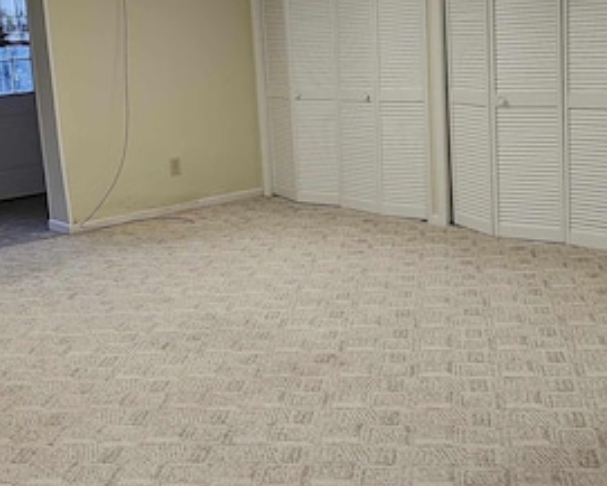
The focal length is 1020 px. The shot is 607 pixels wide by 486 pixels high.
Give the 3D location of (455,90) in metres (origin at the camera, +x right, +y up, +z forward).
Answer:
(0.98, 0.99, 6.60)

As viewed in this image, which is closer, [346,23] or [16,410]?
[16,410]

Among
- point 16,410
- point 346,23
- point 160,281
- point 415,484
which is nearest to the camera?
point 415,484

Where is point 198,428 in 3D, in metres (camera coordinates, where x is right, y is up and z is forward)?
(-0.39, -0.69, 3.83)

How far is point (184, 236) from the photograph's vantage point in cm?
701

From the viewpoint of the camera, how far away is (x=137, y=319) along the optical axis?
5.21 m

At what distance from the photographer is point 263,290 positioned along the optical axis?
5599 millimetres

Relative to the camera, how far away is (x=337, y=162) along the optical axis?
758cm

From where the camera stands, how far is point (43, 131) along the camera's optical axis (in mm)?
7375

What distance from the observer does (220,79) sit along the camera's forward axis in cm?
790

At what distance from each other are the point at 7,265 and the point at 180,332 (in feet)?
6.74

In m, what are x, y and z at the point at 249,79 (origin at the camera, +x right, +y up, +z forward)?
(-0.43, 1.30, 8.05)

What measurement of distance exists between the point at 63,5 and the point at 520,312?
3983 millimetres

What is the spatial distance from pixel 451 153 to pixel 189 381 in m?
3.08

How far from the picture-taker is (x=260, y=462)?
3.52 meters

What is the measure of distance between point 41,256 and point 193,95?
1845mm

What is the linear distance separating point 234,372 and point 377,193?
10.5 feet

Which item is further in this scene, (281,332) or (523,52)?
(523,52)

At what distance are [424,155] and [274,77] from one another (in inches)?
64.1

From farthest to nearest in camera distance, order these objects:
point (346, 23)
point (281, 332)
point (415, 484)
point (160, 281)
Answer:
point (346, 23) > point (160, 281) > point (281, 332) > point (415, 484)

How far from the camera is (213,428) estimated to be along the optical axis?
3.82 metres

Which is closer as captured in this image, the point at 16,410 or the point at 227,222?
the point at 16,410

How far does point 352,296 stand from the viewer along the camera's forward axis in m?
5.39
